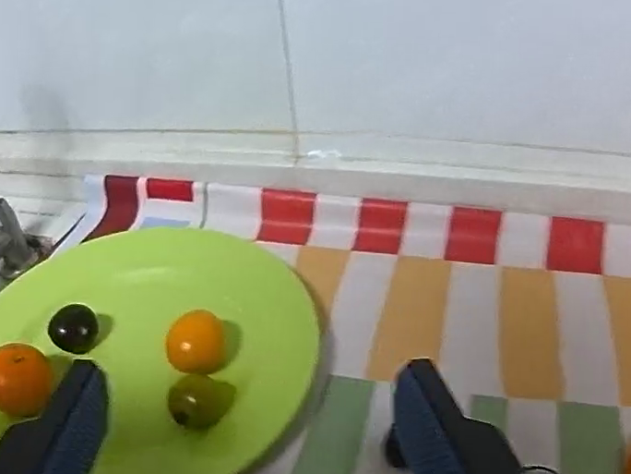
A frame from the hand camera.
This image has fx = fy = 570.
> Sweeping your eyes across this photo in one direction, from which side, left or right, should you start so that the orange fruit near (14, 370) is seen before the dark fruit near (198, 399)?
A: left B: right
A
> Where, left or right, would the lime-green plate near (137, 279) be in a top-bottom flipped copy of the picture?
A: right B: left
B
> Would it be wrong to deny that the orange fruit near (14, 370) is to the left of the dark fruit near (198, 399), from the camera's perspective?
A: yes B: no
A
